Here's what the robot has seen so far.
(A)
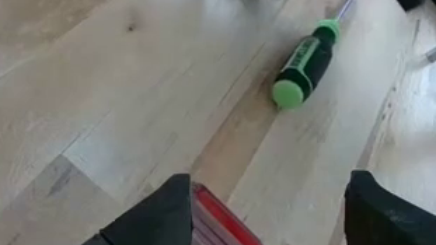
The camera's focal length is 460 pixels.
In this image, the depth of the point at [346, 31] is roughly 0.427 m.
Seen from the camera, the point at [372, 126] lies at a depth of 0.388 m.
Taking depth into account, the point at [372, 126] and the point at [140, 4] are 0.220 m apart.
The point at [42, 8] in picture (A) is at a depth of 0.251 m.
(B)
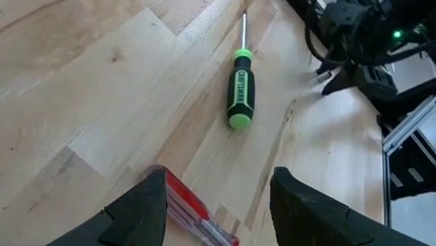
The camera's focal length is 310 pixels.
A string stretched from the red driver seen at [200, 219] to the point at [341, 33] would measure 0.330 m.
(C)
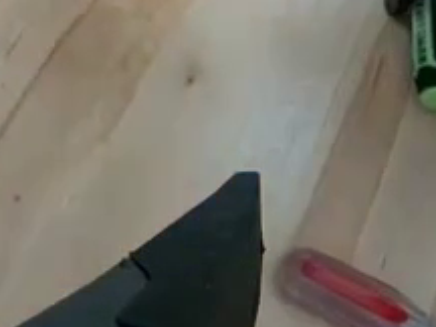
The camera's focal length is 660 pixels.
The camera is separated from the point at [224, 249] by 0.079 m.
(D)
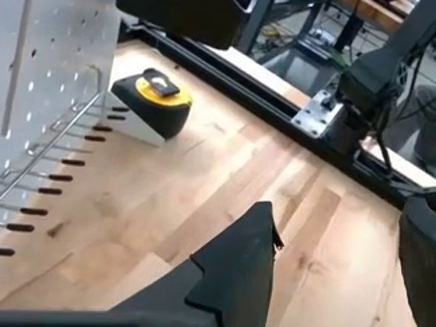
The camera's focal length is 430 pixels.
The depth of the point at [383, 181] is 0.630 m.
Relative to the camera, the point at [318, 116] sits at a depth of 0.708 m.
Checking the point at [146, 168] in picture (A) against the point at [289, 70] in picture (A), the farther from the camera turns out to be the point at [289, 70] in picture (A).
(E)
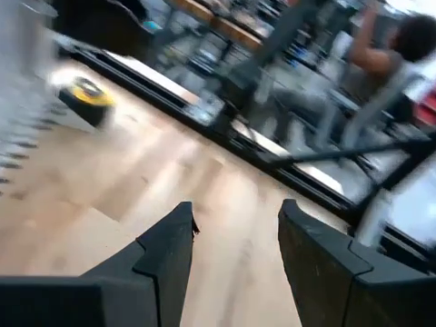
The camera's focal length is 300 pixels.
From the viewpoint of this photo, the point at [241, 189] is 0.575 m away.
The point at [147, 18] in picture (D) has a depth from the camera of 0.362 m.
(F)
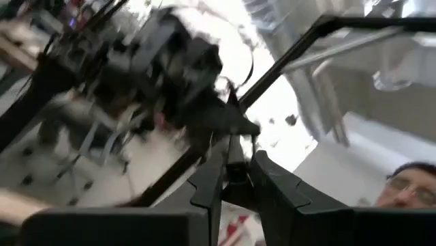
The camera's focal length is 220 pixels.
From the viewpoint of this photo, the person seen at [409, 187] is 0.505 m away.
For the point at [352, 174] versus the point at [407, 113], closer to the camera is the point at [407, 113].
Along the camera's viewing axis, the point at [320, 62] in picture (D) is 2.934 m out.
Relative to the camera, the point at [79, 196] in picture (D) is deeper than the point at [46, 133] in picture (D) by 0.063 m.
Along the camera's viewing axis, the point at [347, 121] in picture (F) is 3.561 m out.
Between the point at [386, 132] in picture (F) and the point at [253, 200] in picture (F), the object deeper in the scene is the point at [386, 132] in picture (F).
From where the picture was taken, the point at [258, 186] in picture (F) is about 0.089 m away.
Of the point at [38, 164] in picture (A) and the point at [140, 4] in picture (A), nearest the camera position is the point at [38, 164] in picture (A).
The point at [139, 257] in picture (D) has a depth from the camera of 0.403 m.
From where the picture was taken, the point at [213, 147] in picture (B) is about 0.304 m away.
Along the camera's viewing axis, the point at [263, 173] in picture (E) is 0.662 m out.
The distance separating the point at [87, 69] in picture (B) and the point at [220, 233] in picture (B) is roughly 0.171 m.
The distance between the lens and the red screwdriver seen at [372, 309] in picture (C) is 0.287 m.
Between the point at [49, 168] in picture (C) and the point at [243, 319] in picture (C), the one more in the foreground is the point at [243, 319] in picture (C).
